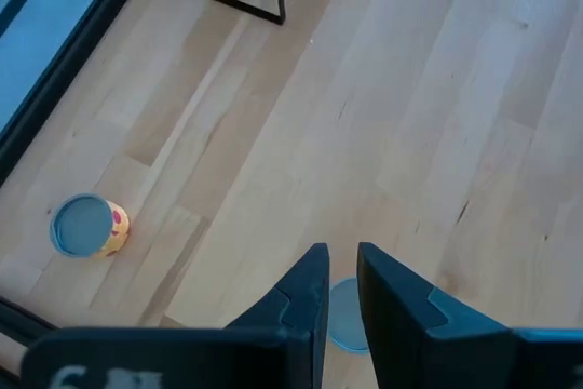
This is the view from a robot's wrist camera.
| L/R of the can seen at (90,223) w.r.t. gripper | left |
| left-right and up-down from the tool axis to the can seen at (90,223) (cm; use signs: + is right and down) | (-23.1, 8.8) |
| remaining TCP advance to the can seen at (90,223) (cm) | 22.4 |
